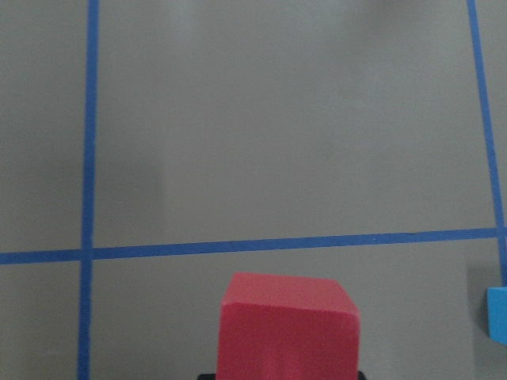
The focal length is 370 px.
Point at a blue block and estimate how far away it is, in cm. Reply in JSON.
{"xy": [497, 294], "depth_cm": 35.1}
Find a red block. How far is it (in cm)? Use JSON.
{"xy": [289, 328], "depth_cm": 12.5}
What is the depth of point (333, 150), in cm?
36.0
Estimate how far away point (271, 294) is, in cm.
13.7
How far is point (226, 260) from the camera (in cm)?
33.5
